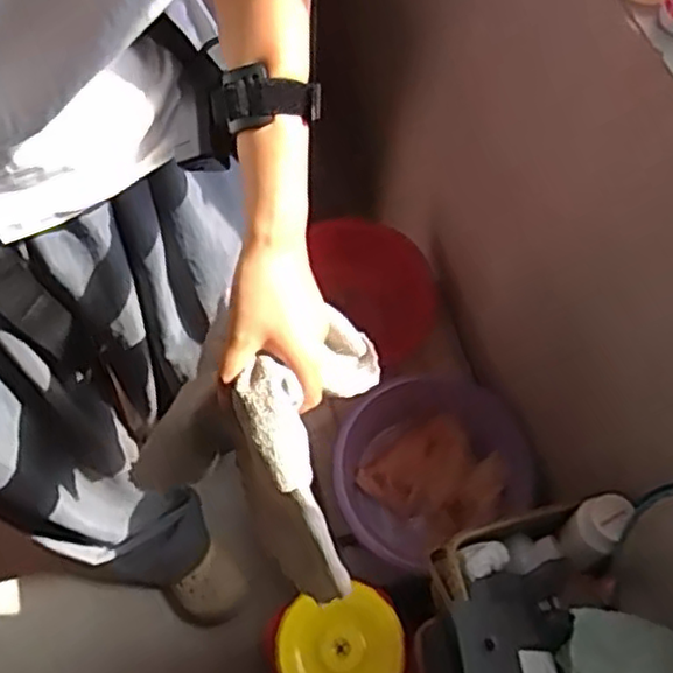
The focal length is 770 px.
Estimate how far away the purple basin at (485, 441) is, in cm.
102.6
